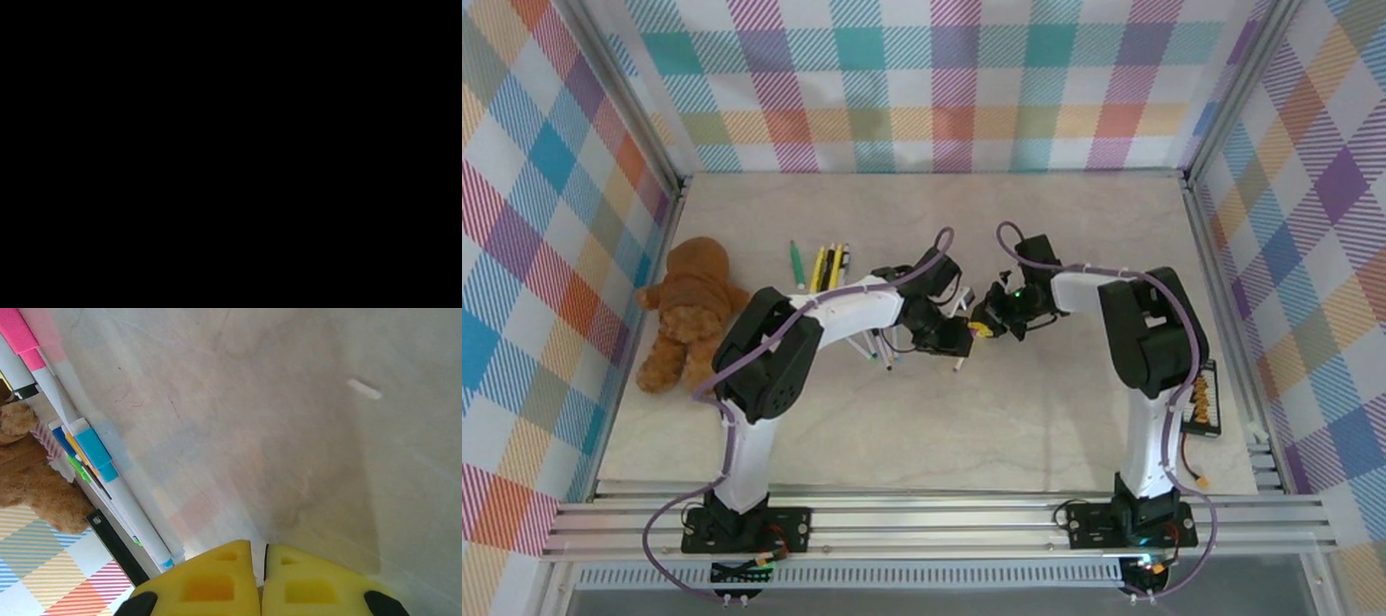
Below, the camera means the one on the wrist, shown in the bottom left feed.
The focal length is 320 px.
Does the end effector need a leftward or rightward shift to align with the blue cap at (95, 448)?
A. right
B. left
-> B. left
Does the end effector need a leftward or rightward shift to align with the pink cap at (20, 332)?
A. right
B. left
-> B. left
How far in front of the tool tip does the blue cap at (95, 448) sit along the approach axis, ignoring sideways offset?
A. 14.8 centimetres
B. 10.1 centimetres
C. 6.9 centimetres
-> B. 10.1 centimetres
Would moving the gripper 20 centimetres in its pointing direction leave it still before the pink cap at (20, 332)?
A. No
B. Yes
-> A. No
